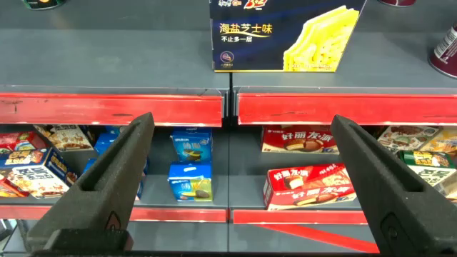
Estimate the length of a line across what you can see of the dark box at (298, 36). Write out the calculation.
Actual size ~ 14.9 cm
Edge pixels: (211, 36), (350, 36)
Size in the image = 350 - 211 = 139 px
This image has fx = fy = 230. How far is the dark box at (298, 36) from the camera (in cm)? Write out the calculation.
Depth = focal length * actual size / size in the image = 230 * 14.9 / 139 = 24.7 cm
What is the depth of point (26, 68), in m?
0.298
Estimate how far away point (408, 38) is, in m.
0.335
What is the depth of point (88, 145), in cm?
67.0
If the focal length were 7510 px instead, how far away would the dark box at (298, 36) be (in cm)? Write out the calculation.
Depth = focal length * actual size / size in the image = 7510 * 14.9 / 139 = 805.0 cm
